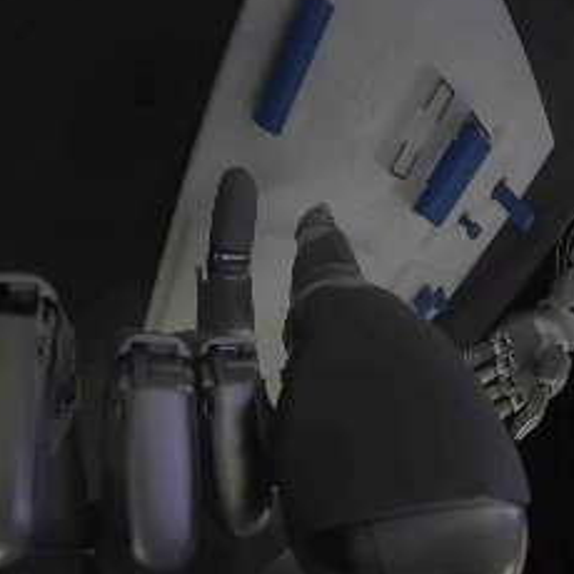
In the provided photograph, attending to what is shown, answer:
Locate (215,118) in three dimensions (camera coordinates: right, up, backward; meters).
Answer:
(-0.031, 0.060, -0.139)

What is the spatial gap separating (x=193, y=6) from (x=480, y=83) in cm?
20.1

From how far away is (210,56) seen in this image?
12.4 cm

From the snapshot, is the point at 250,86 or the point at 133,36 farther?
the point at 250,86

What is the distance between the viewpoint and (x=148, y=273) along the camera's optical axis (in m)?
0.18

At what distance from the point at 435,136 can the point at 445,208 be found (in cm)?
4.2

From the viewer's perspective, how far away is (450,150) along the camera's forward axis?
20.0 cm

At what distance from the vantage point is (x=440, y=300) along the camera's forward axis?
35.8 cm

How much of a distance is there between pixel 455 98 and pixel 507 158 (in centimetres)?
13.3

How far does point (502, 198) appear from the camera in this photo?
284 millimetres

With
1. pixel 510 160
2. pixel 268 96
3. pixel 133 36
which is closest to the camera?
pixel 133 36

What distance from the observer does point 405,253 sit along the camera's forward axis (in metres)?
0.29

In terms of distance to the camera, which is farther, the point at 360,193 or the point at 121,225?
the point at 360,193

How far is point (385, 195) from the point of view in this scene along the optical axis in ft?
0.75

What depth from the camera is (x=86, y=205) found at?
13.6 cm

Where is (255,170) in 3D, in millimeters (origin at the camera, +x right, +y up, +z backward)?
(-15, 47, -166)

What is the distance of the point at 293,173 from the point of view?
0.18 m

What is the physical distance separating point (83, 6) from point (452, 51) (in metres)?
0.20

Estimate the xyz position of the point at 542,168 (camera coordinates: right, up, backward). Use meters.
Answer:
(0.325, 0.121, -0.348)

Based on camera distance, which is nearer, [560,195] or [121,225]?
[121,225]

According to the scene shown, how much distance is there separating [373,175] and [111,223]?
15.7cm

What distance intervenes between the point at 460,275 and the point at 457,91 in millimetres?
230

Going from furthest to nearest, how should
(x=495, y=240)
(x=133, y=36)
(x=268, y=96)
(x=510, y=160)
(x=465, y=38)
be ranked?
(x=495, y=240) → (x=510, y=160) → (x=465, y=38) → (x=268, y=96) → (x=133, y=36)
